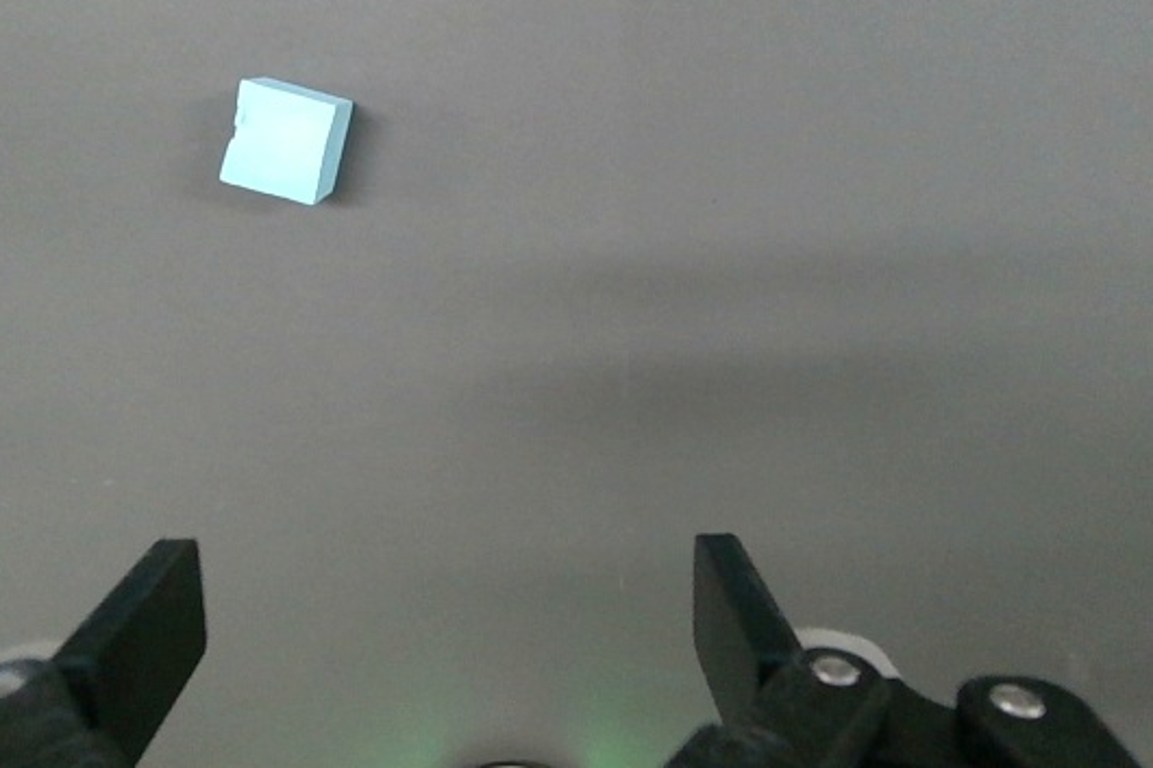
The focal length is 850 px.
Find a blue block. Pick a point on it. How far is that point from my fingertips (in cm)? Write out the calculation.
Where the fingertips would meet: pixel (452, 591), depth ≈ 16.4 cm
Blue block: pixel (292, 127), depth ≈ 49.7 cm
Forward = object depth - fingertip depth = 49.7 - 16.4 = 33.3 cm
Right of the fingertips ≈ -11.5 cm
Down from the fingertips ≈ -14.8 cm
Distance = √(forward² + right² + down²) = √(33.3² + (-11.5)² + (-14.8)²) = 38.2 cm
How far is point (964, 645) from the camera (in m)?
0.657
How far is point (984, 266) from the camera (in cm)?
58.1
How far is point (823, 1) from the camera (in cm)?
53.6
